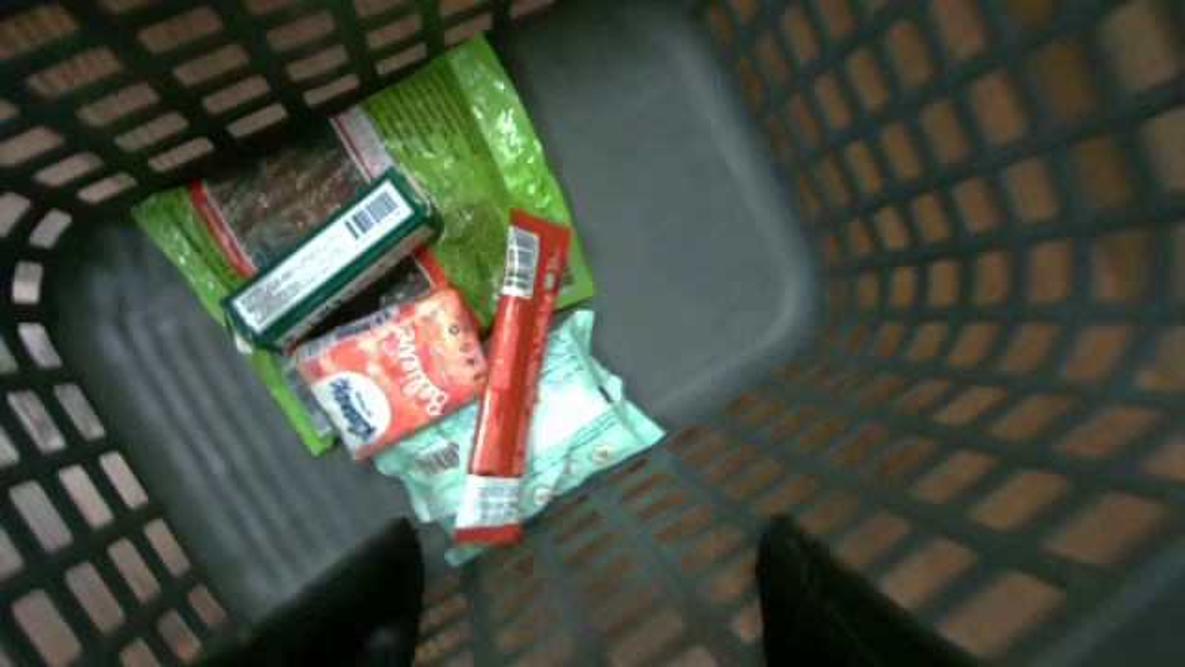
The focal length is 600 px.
(1) In a horizontally flipped copy of this image, which side of the red pouch would the mint-green soft packet at (582, 436) be on, right or left?
A. left
B. right
Solution: A.
(2) If a tracker's offset is estimated x minus true x (rightward positive), and it put the estimate on the mint-green soft packet at (582, 436) when the truth was the red pouch, is the offset negative or positive?
A. positive
B. negative
Solution: A.
(3) Suppose the picture is rotated 270 degrees counterclockwise. Is the slim dark-green box at (332, 260) then in the top or bottom half?
A. top
B. bottom
Solution: A.
